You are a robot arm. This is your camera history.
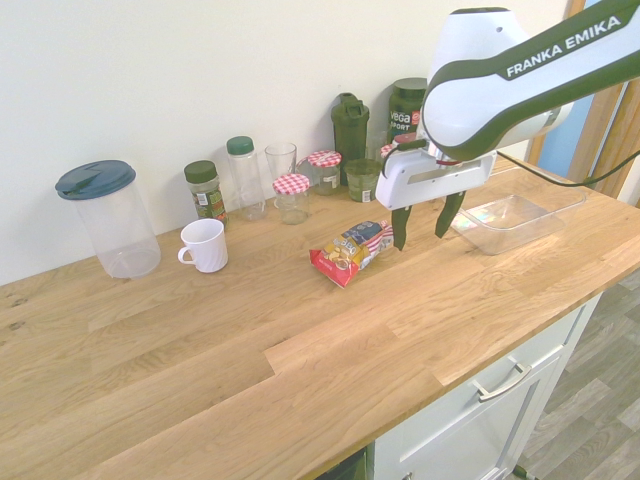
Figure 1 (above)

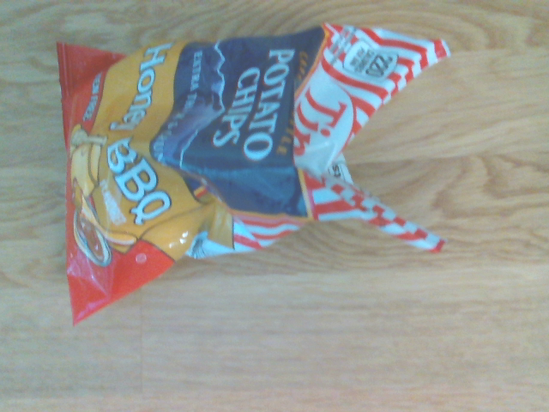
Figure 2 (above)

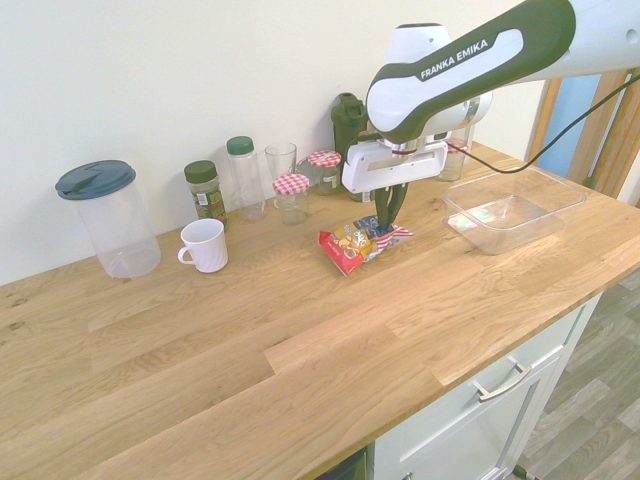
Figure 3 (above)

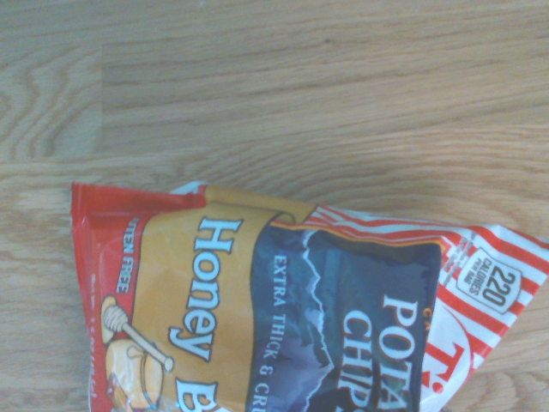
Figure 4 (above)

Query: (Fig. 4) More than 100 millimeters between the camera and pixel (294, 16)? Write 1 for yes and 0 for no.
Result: 1
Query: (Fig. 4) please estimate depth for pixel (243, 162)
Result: 230 millimeters
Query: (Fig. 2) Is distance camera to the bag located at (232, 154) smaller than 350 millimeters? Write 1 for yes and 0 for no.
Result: 1
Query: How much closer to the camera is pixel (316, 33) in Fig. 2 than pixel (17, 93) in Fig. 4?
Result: 40 millimeters
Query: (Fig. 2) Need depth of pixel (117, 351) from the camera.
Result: 256 millimeters
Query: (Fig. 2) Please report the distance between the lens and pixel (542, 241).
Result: 247 millimeters
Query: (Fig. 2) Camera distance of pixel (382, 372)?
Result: 245 millimeters
